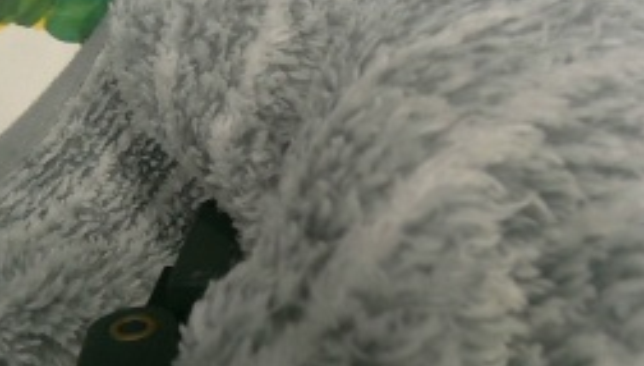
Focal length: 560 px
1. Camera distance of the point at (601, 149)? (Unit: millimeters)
63 mm
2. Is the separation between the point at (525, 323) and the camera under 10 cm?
Yes
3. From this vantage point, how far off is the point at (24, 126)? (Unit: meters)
0.110 m
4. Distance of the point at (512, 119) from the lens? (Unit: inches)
2.5 in
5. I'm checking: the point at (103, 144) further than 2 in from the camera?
Yes
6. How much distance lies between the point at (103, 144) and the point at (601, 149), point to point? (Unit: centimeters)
9.0 cm
